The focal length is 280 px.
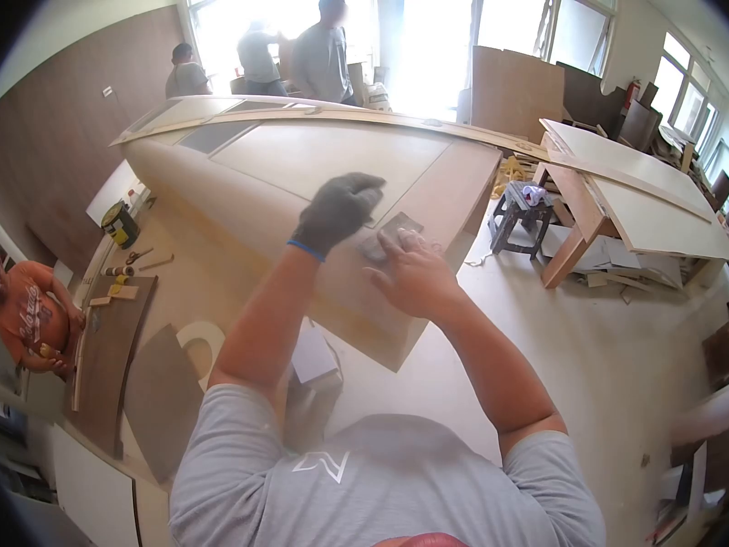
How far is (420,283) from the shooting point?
0.360m

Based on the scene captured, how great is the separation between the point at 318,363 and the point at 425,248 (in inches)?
37.88

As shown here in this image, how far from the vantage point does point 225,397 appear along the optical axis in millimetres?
282

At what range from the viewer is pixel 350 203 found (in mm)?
352

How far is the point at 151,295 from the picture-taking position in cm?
87.4

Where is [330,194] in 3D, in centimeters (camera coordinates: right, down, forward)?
(-4.4, -10.2, 35.0)

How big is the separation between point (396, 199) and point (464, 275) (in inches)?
54.98

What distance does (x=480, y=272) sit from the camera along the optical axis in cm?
176.6

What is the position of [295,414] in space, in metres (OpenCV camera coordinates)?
(-0.385, 0.770, 1.358)

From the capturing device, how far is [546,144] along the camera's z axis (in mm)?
1389

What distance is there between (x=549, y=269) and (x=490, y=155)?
1.428m

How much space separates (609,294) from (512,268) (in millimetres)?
997

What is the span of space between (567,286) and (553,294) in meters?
0.121

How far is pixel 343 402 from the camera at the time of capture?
138.0 cm

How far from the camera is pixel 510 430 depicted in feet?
1.023

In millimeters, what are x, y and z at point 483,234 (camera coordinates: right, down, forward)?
(859, -283, 1874)

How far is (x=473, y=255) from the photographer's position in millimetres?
1782
